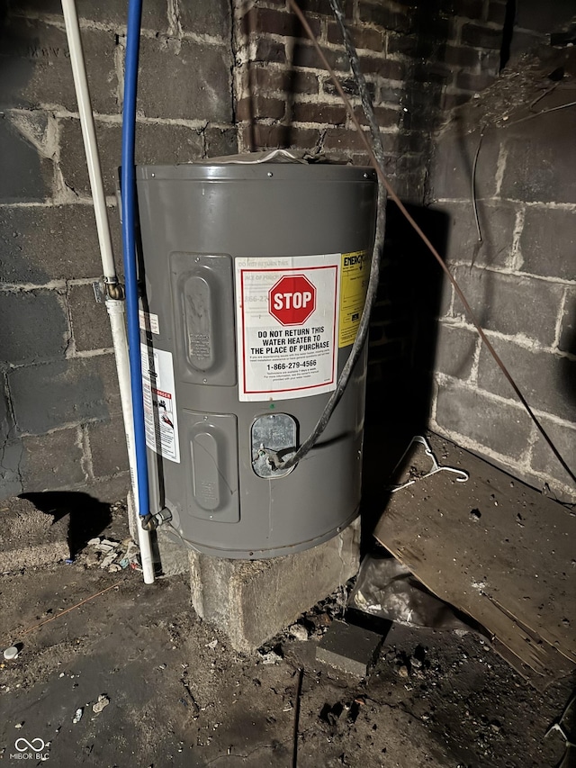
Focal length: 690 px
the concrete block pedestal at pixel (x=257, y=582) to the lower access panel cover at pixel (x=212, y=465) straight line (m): 0.30
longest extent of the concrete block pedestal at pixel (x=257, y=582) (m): 0.42
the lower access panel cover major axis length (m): 0.21
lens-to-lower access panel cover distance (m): 1.36
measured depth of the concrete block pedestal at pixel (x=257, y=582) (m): 1.47
